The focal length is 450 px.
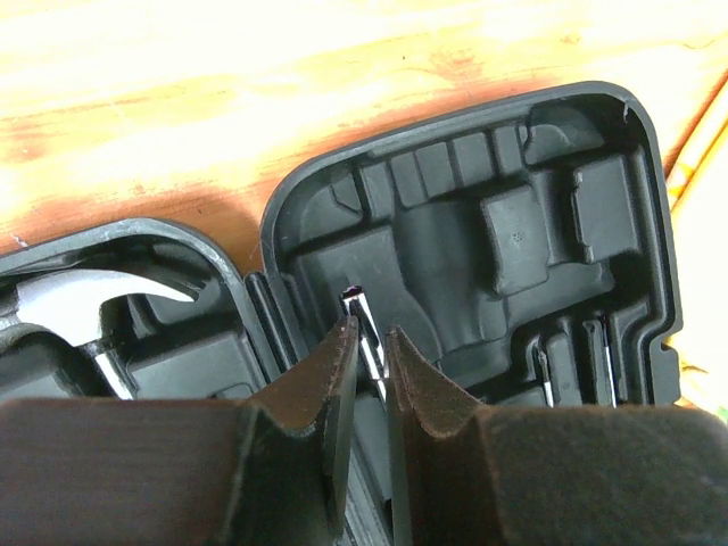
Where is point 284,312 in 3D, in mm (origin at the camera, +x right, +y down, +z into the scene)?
(-28, 11, 145)

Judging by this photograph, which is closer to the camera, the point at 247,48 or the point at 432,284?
the point at 247,48

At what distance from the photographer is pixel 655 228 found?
0.547ft

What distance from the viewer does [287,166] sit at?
6.42 inches

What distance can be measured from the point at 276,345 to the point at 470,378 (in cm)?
9.1

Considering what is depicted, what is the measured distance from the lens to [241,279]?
138 mm

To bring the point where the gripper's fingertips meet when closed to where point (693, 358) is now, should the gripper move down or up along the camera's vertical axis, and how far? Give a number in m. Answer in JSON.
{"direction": "down", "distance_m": 0.022}

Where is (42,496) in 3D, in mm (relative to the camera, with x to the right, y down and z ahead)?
(-22, 15, 30)

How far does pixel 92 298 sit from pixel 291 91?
3.75 inches

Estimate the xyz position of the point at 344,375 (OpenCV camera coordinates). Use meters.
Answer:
(-0.006, 0.022, 0.099)

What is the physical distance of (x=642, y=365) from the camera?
183 mm

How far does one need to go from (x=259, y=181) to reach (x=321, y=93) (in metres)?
0.038

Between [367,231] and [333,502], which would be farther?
[367,231]

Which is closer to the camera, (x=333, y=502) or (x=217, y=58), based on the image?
(x=333, y=502)

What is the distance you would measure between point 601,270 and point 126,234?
18.4 cm

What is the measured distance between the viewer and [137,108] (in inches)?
5.83

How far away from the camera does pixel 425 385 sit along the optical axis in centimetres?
9.1

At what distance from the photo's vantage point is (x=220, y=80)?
0.151 meters

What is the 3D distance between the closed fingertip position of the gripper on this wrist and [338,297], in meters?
0.021

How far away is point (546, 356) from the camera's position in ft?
0.590

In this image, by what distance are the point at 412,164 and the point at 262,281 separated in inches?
2.78

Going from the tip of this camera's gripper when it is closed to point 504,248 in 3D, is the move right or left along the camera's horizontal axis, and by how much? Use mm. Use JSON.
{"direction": "right", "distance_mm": 49}

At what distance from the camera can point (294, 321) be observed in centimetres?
14.6

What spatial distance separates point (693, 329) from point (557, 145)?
0.392ft

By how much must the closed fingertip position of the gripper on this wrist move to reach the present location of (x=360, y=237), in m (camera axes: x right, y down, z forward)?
(-0.003, -0.033, 0.012)
